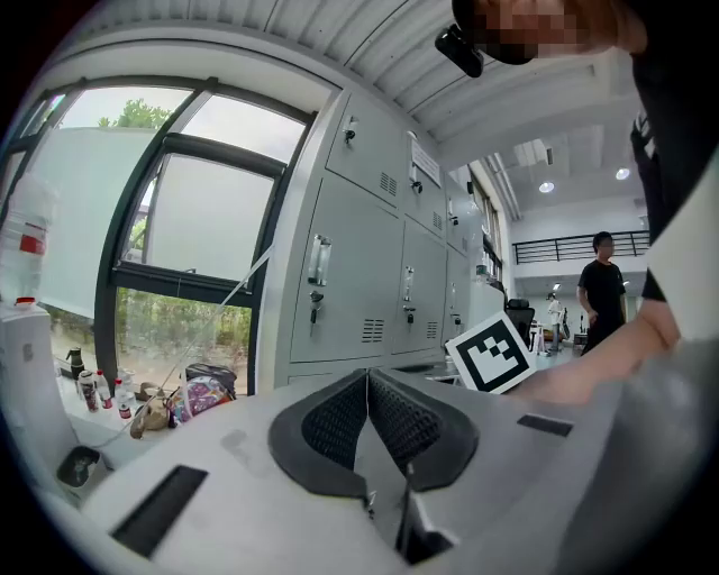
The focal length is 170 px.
How far does the camera sit from the spot at pixel [394, 293]? I need it in inches. Roughly is fine. Reply in plain English.
The camera's distance to the spot at pixel [394, 293] comes out to 19 in.
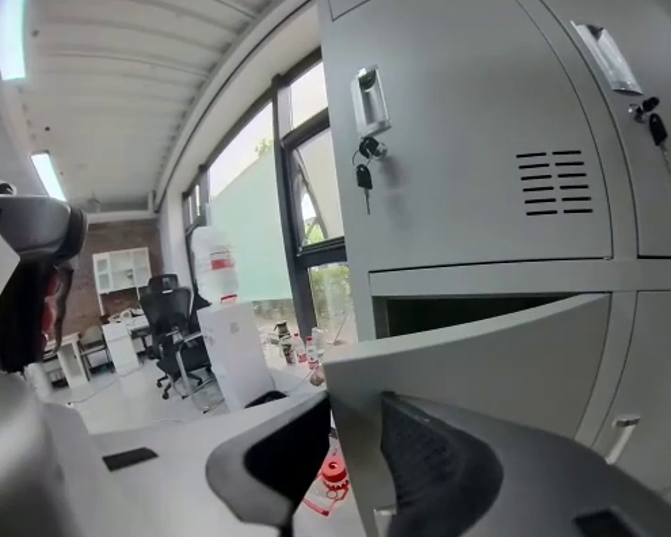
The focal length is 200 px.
How far does the camera sit from the door @ [494, 349]? I need it in inches. Roughly is fine. Reply in plain English.
The camera's distance to the door @ [494, 349] comes out to 3 in.
